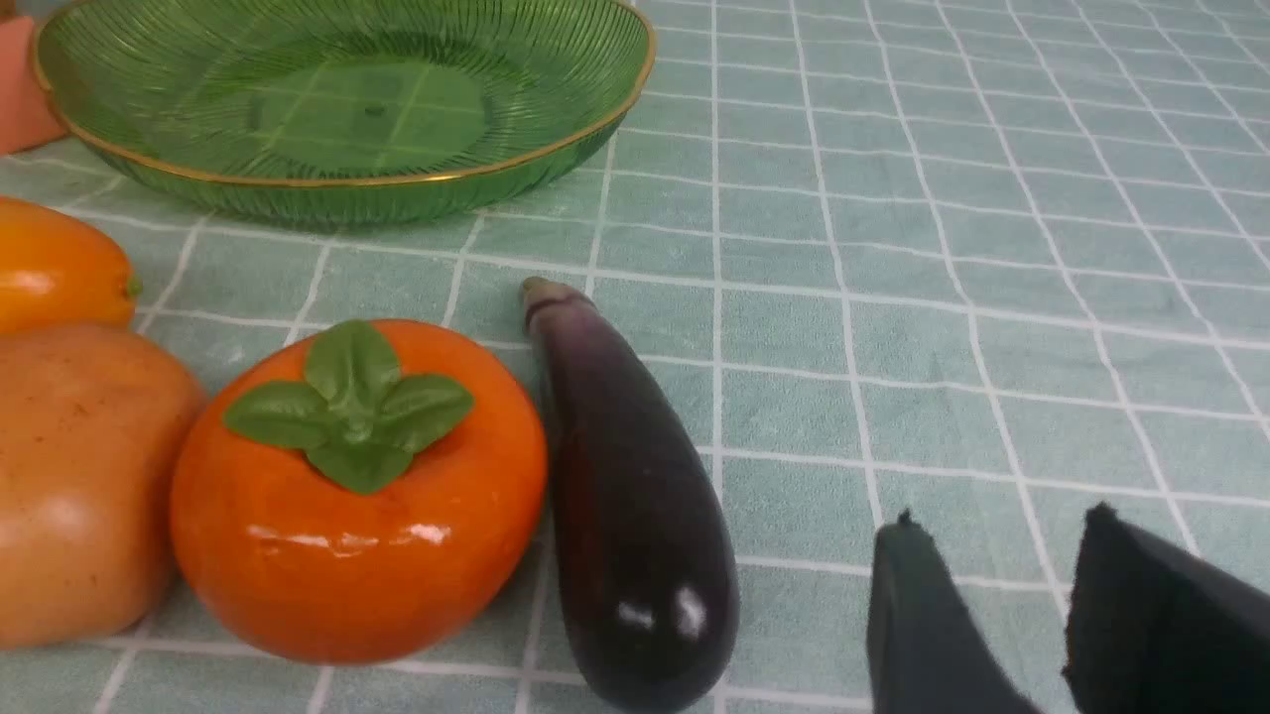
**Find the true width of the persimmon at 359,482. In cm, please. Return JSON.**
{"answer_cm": 8.2}

